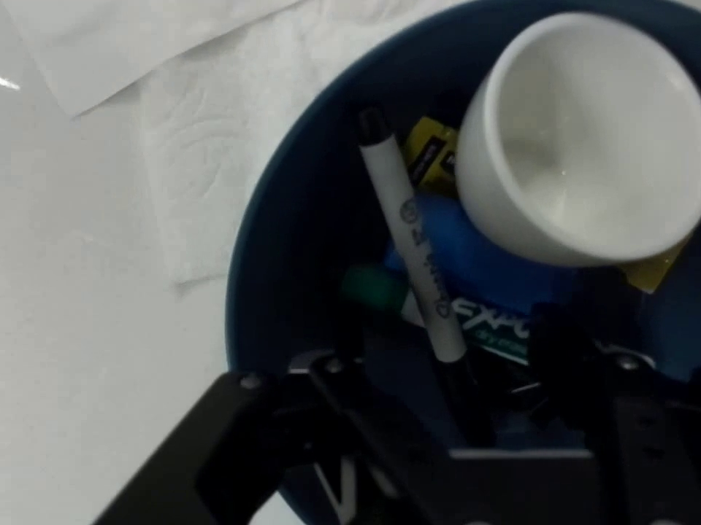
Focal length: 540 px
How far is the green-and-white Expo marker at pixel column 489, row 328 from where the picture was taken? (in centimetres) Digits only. 17.4
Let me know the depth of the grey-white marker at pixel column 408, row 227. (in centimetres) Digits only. 14.7
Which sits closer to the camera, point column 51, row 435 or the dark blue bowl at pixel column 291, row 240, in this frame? dark blue bowl at pixel column 291, row 240
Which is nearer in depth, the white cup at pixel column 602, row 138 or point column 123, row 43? white cup at pixel column 602, row 138
